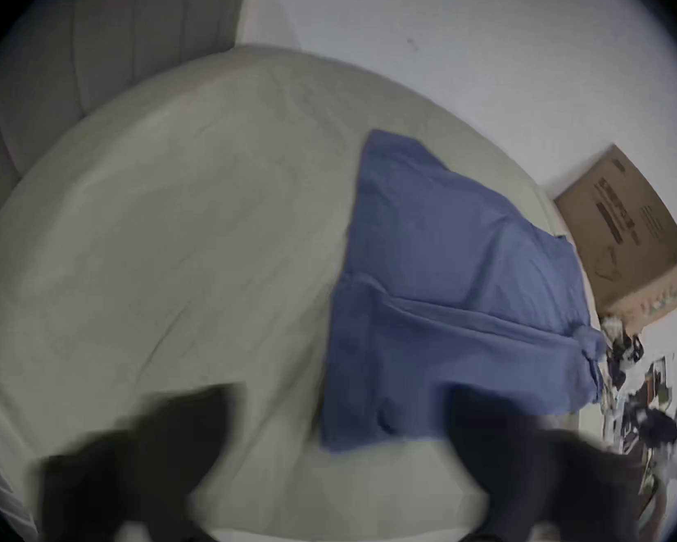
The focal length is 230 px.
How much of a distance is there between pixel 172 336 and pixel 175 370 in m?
0.023

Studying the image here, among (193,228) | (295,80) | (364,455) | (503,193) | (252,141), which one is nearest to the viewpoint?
(364,455)

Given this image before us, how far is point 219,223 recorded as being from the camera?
0.568ft

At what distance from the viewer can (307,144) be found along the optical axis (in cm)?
25.8

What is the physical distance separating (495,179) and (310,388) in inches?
22.66

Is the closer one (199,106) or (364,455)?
(364,455)

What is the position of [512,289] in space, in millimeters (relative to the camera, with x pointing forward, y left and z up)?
(254, -231, -21)

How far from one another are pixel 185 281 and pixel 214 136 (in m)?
0.187

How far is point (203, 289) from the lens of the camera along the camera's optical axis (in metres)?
0.146

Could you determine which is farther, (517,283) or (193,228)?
(517,283)

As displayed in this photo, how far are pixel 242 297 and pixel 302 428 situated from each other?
96 mm

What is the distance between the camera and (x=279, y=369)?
137 millimetres

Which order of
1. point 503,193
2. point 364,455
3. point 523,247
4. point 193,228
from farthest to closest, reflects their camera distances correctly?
point 503,193
point 523,247
point 193,228
point 364,455

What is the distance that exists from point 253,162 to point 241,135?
0.060 m

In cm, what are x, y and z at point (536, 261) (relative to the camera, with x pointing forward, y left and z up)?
(31.9, -35.4, 2.3)

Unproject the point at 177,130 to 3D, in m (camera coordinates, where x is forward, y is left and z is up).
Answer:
(0.212, 0.198, 0.178)

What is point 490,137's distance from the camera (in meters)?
0.702

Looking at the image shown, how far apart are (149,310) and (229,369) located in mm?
72

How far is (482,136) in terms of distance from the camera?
25.72 inches

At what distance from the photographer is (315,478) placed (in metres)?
0.109

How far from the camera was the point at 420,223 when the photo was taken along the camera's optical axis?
0.248 m

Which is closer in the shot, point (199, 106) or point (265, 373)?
point (265, 373)

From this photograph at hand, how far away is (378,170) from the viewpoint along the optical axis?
0.892 feet
